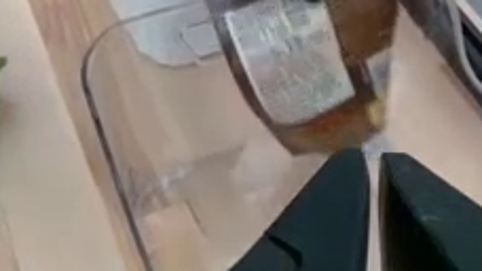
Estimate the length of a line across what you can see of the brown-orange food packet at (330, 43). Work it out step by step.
Physical size ≈ 7.1 cm
Edge pixels: (239, 83), (396, 15)
Size in the image = √((396 - 239)² + (83 - 15)²) = 171 px
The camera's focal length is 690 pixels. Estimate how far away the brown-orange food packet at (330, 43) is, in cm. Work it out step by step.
Distance from the camera = focal length · physical size / size in the image = 690 · 7.1 / 171 = 28.6 cm
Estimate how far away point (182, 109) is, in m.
0.39
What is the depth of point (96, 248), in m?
0.33
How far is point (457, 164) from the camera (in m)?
0.39
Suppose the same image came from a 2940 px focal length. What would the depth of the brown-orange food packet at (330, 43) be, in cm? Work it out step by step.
Distance from the camera = focal length · physical size / size in the image = 2940 · 7.1 / 171 = 122.1 cm
